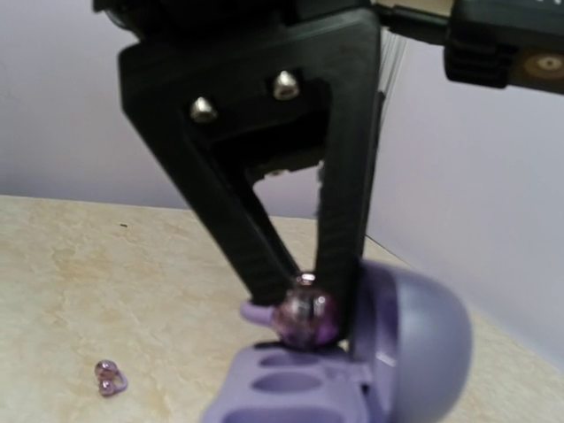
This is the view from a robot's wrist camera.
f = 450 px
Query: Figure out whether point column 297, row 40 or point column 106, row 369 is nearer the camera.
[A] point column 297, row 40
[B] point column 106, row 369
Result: [A]
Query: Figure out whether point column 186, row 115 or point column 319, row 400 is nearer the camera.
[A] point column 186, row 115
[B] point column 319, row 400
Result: [B]
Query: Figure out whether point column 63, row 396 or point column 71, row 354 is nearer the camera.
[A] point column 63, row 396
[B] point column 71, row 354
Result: [A]
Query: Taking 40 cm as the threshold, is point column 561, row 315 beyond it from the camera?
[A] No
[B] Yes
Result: [B]
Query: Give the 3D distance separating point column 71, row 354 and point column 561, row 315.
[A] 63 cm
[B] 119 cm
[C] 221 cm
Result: [A]
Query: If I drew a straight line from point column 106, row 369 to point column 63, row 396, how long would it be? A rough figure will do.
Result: 4 cm.
